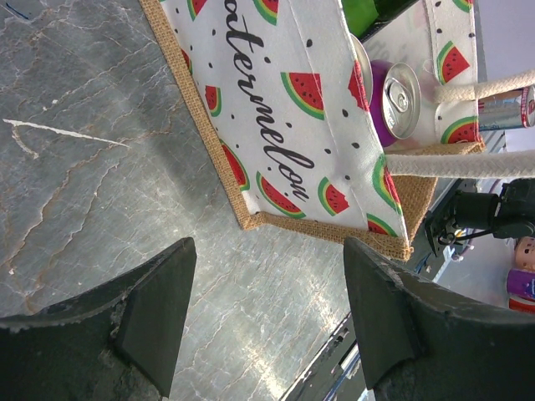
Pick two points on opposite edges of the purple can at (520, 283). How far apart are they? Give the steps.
Physical size ≈ 6.2 cm
Opposite edges: (520, 270), (520, 296)
Size in the image = 296 - 270 = 26 px
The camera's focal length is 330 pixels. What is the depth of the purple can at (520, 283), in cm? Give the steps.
Distance = focal length * physical size / size in the image = 330 * 6.2 / 26 = 78.7 cm
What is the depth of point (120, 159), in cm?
22.3
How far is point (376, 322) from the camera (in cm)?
9.9
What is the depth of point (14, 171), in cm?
18.6
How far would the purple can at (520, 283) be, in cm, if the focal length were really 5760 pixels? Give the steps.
Distance = focal length * physical size / size in the image = 5760 * 6.2 / 26 = 1373.5 cm
